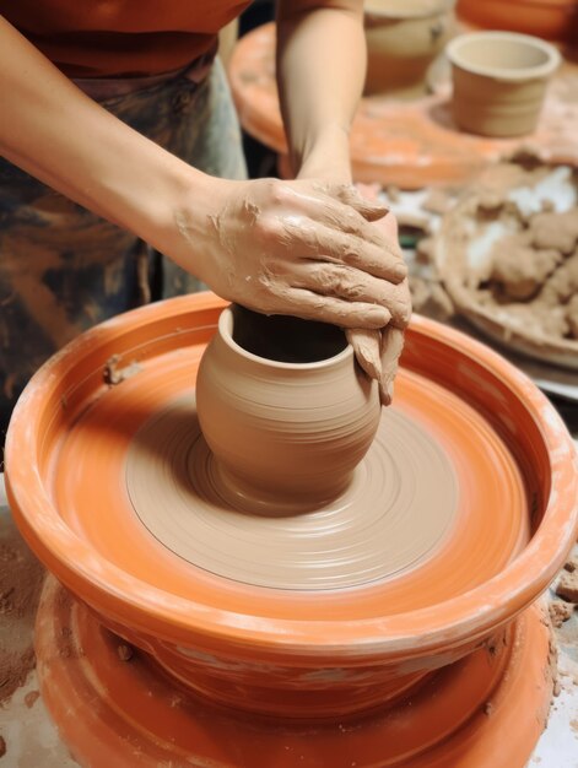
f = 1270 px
[request] For a two-finger grasp, how wide is the clay pot @ (285, 405)? [cm] Tell me briefly.
[reply] Looks like 12.3 cm.
[request] If you measured the pot rim @ (275, 362) with a tape, what would you get along its longest side? [cm] Tell me briefly.
[reply] Around 9.8 cm, longest side.
